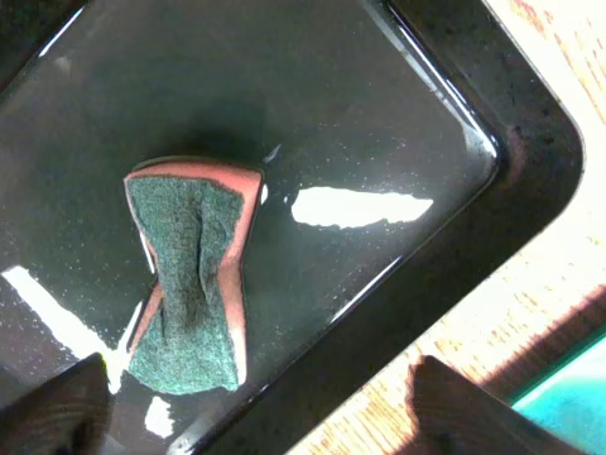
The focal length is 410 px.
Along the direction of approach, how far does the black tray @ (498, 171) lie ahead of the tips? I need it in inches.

Roughly 3.9in ahead of the tips.

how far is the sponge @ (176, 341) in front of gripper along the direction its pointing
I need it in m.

Roughly 0.049m.

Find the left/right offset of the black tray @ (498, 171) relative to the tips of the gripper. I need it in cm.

Close to 10.3cm right.

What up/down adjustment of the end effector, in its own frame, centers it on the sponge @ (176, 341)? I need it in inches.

Move 1.3in down.

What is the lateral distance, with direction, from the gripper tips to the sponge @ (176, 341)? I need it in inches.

My estimate is 1.3in left.

